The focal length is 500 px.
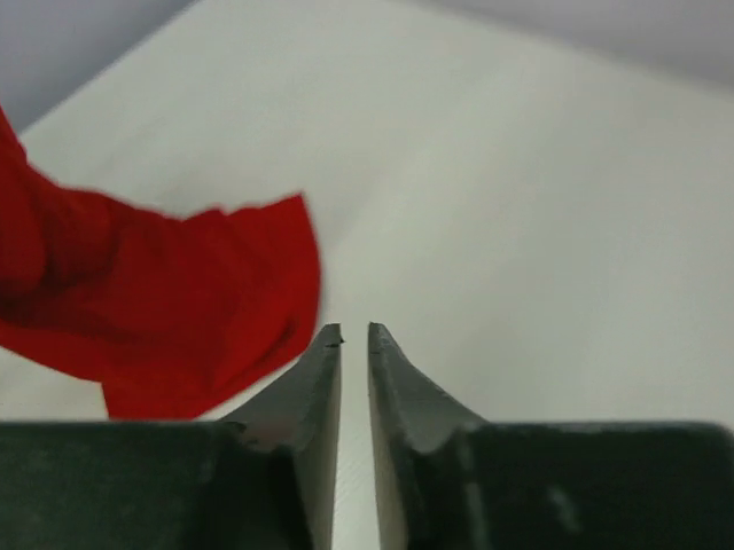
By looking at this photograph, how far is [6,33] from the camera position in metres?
0.64

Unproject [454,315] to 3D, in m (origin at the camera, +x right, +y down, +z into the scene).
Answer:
(0.073, 0.034, 0.413)

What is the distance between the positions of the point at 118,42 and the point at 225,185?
0.41 meters

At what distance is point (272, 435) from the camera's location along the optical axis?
68 millimetres

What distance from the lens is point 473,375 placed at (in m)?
0.38

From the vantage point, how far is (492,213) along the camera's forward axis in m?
0.46

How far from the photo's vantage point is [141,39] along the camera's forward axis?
0.78 metres

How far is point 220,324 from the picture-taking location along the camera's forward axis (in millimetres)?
439

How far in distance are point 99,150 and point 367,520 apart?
0.55 m

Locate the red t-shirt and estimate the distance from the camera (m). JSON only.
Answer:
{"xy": [162, 311], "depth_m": 0.445}

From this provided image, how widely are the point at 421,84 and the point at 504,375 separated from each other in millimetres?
363

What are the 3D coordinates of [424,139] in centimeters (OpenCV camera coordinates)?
(6.1, -14.5, 52.9)

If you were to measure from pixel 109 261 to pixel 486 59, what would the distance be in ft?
1.54

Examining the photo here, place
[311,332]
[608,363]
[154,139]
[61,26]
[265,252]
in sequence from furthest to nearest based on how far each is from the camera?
1. [61,26]
2. [154,139]
3. [265,252]
4. [311,332]
5. [608,363]

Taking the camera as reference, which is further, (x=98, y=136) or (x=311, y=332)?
(x=98, y=136)

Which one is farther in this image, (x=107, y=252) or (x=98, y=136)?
(x=98, y=136)

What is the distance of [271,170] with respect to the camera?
54.5cm

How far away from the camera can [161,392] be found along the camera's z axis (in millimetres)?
408
